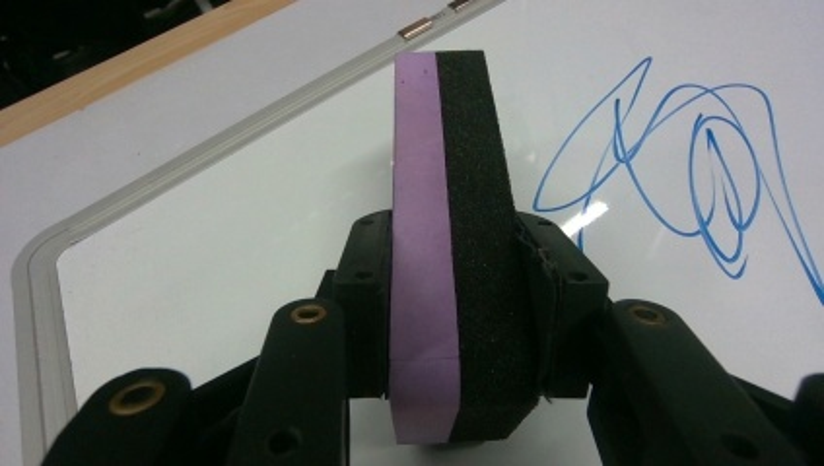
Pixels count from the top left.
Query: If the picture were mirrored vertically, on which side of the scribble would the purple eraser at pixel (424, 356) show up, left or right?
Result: left
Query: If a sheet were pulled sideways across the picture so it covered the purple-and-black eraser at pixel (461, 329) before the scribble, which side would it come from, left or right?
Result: left
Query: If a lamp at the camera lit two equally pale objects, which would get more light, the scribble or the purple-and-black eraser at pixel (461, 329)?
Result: the purple-and-black eraser
